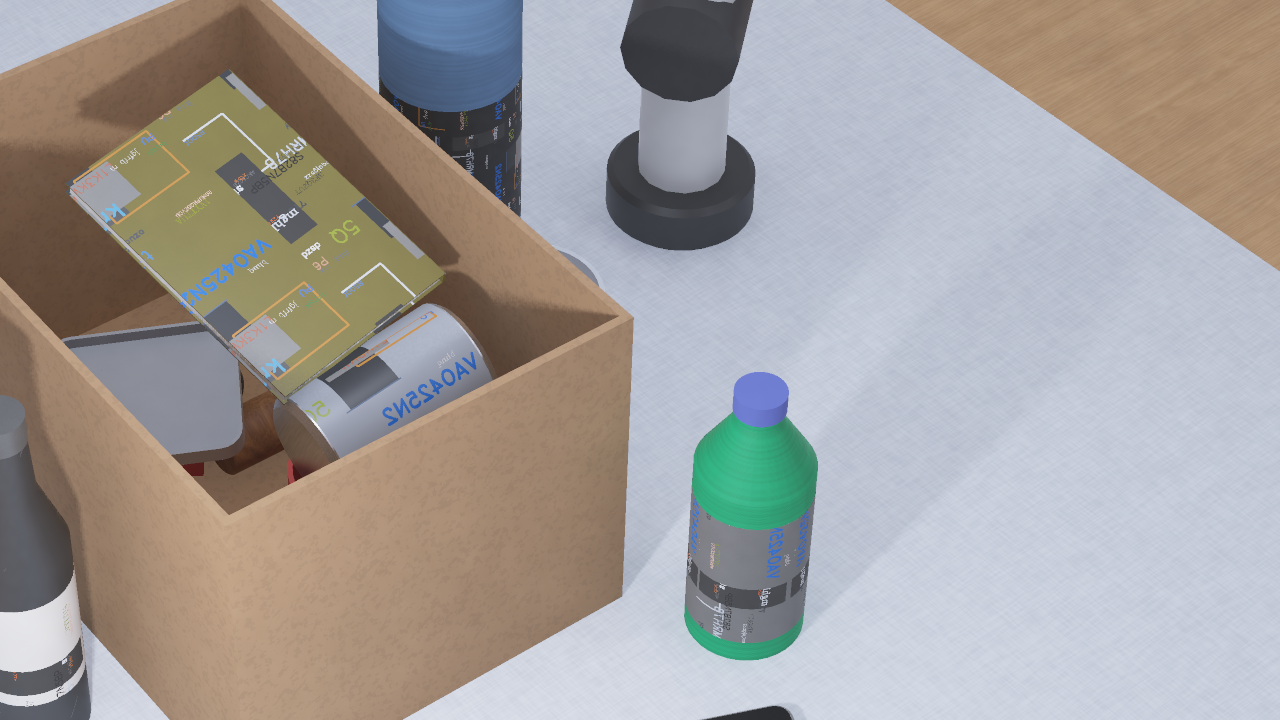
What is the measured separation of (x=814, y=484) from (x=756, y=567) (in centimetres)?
5.8

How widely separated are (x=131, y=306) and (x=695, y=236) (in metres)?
0.362

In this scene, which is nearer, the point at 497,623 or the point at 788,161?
the point at 497,623

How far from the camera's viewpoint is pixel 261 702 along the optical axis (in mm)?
1773

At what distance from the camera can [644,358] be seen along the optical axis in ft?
6.857

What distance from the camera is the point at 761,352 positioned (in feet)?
6.881

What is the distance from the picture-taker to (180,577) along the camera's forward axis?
1753 mm

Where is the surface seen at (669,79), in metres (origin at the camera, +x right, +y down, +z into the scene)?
(0.018, -0.174, 2.076)

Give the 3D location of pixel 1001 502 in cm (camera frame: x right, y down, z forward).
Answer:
(21.7, 8.6, 200.8)

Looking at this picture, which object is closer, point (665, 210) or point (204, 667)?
point (204, 667)

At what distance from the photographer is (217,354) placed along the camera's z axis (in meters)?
2.003

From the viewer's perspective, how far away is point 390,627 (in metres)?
1.810

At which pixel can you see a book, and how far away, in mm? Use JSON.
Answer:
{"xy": [255, 234], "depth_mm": 1881}

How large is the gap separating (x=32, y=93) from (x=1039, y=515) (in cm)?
64.5

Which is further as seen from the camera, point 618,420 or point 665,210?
point 665,210

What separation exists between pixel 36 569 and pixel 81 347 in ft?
0.938

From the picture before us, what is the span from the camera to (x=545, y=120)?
2.258 meters

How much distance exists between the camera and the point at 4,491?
172.2 cm
